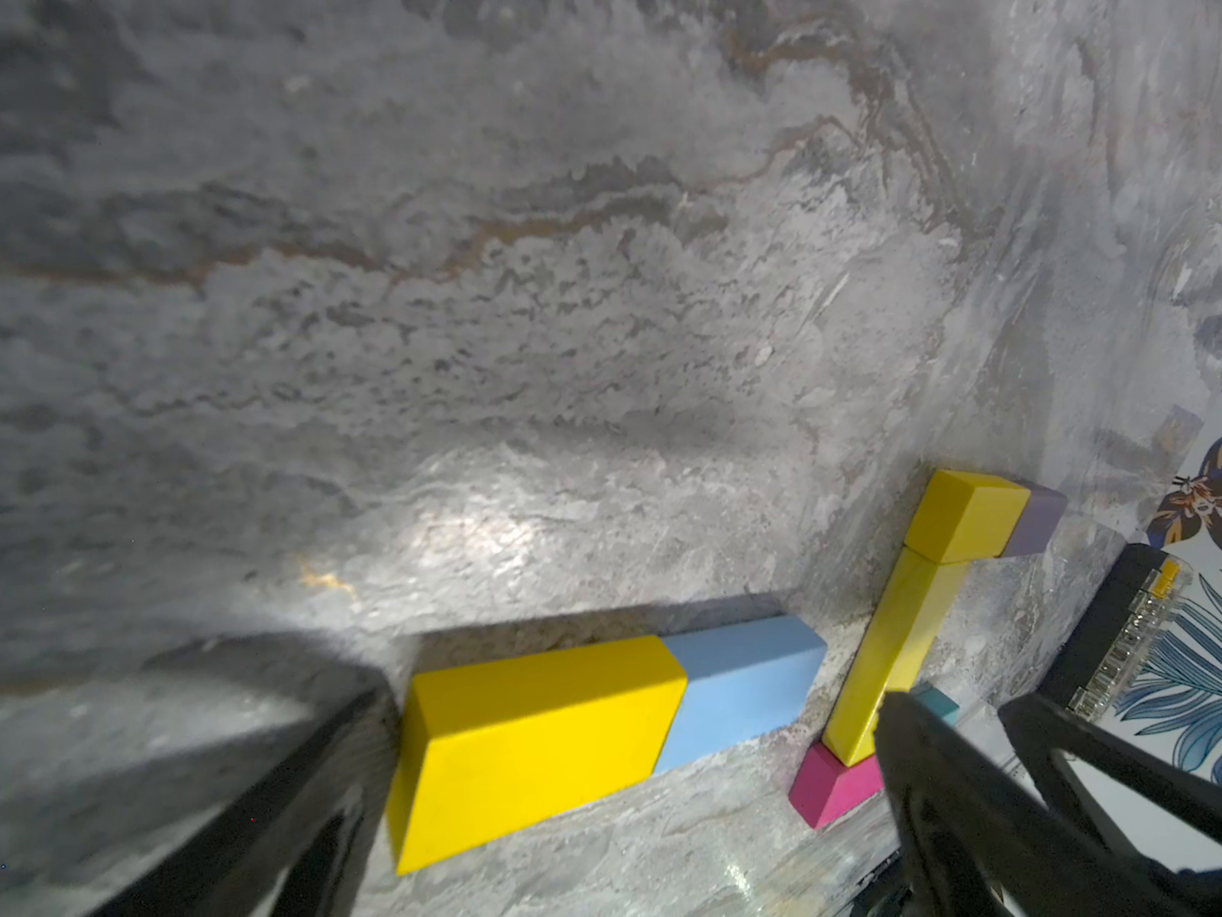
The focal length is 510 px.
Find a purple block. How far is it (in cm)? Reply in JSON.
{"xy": [1045, 507], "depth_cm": 23.5}
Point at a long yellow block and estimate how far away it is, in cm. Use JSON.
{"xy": [531, 733], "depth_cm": 9.9}
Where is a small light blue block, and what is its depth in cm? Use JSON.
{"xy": [749, 663], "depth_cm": 13.6}
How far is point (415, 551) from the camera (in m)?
0.088
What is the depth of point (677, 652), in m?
0.129
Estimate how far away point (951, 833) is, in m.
0.079
